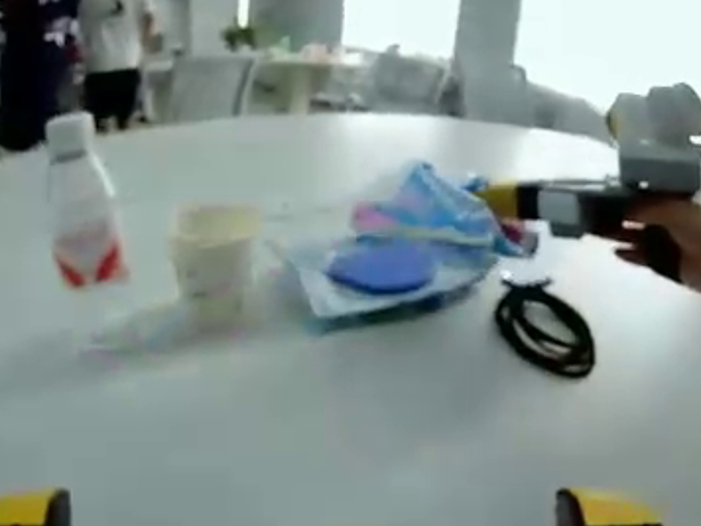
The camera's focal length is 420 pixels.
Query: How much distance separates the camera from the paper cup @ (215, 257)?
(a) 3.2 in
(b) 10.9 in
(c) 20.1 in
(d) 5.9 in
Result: (b)
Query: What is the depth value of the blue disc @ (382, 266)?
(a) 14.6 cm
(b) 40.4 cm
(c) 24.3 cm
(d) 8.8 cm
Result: (b)
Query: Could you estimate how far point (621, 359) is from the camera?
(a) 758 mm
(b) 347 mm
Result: (b)
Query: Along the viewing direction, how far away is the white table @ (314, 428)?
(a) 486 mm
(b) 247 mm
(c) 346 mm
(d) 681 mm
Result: (b)
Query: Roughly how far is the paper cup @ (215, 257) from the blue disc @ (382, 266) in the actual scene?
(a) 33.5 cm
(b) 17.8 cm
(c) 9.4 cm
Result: (b)
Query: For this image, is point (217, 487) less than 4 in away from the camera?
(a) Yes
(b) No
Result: (b)
